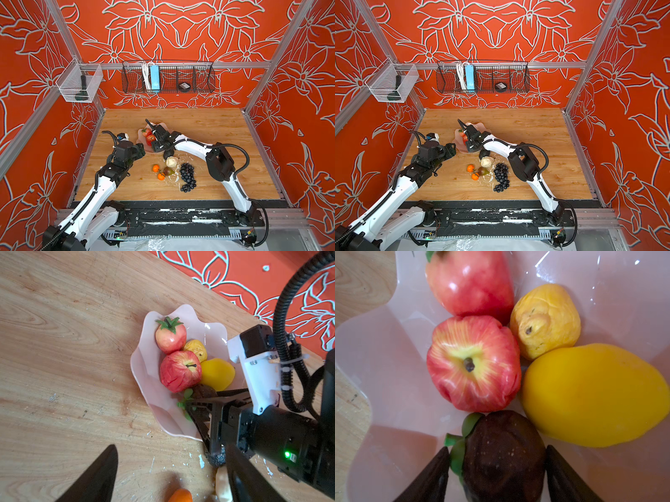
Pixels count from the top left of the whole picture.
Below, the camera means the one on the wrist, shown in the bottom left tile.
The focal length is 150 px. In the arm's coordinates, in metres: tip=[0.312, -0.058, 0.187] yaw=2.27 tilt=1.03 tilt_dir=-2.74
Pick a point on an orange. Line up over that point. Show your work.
Orange: pixel (180, 497)
Where the gripper would land: (120, 453)
Error right in the image: about 0.084 m
Error up in the image: about -0.052 m
Image right, in the arm's axes = (cos(yaw), sin(yaw)) = (cos(2.27), sin(2.27)) = (-0.644, 0.765)
Image up, in the arm's axes = (-sin(yaw), cos(yaw)) = (-0.765, -0.644)
Move = error right * image right + error up * image up = 0.084 * (-0.644, 0.765) + (-0.052) * (-0.765, -0.644) = (-0.014, 0.098) m
New position = tip + move = (0.312, -0.058) + (-0.014, 0.098) = (0.298, 0.040) m
Distance to move = sqrt((-0.014)^2 + 0.098^2) = 0.099 m
Lined up before moving (within 0.02 m)? 0.099 >= 0.02, so no
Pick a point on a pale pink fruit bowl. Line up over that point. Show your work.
Pale pink fruit bowl: pixel (149, 364)
Where the gripper would land: (120, 453)
Error right in the image: about 0.026 m
Error up in the image: about 0.129 m
Image right, in the arm's axes = (cos(yaw), sin(yaw)) = (cos(2.27), sin(2.27)) = (-0.644, 0.765)
Image up, in the arm's axes = (-sin(yaw), cos(yaw)) = (-0.765, -0.644)
Move = error right * image right + error up * image up = 0.026 * (-0.644, 0.765) + 0.129 * (-0.765, -0.644) = (-0.115, -0.063) m
New position = tip + move = (0.312, -0.058) + (-0.115, -0.063) = (0.197, -0.121) m
Distance to move = sqrt((-0.115)^2 + (-0.063)^2) = 0.131 m
Lined up before moving (within 0.02 m)? 0.131 >= 0.02, so no
